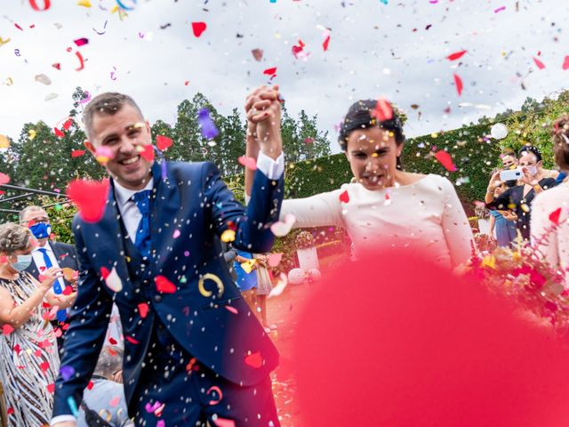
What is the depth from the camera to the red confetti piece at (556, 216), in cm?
261.1
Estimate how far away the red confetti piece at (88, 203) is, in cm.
240.6
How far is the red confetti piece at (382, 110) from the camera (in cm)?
266.9
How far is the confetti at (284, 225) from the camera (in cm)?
211.5
